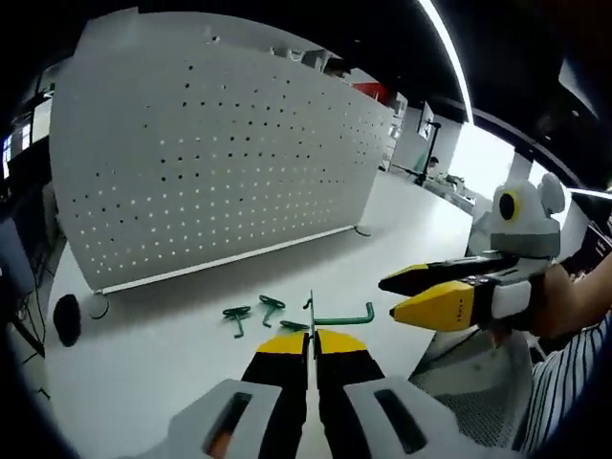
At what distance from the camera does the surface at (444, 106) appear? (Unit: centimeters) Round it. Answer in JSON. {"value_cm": 327}
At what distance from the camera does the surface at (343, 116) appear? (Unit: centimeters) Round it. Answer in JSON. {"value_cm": 36}
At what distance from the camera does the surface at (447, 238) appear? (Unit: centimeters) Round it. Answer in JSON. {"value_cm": 74}
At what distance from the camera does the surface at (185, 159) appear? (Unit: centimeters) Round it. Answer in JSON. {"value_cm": 23}
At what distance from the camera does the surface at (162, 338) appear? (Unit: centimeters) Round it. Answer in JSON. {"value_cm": 20}
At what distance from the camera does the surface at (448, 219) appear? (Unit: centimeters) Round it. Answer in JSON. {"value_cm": 102}
